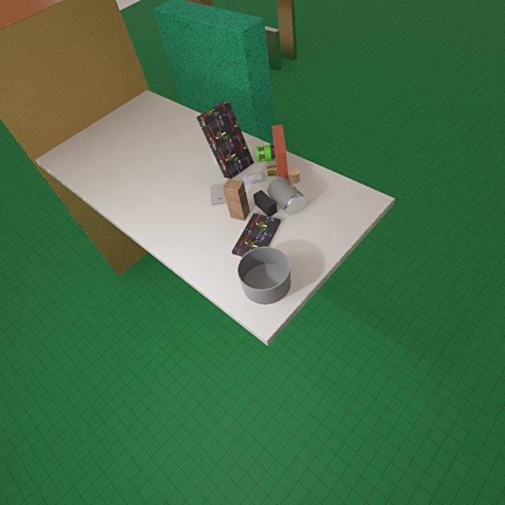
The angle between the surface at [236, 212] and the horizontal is 90°.
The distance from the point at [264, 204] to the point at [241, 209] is 7.4 cm.
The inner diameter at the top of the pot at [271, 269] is 13.1 cm.
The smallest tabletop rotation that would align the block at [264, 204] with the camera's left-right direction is 55°.
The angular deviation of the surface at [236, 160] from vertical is 20°.
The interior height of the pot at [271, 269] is 7.1 cm.
